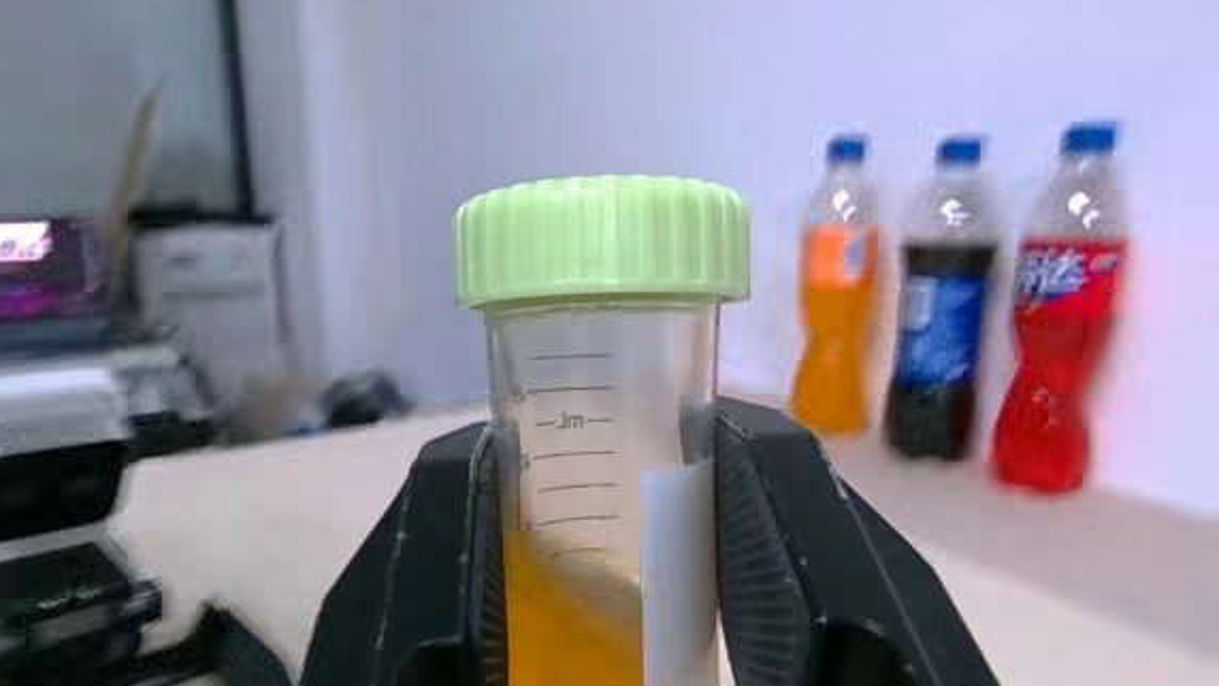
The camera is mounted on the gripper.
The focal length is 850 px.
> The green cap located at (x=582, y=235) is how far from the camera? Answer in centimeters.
8.2 cm, roughly.
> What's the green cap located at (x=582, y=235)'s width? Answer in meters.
Close to 0.011 m.
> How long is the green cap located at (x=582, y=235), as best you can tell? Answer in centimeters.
I'd put the green cap located at (x=582, y=235) at 3.1 cm.
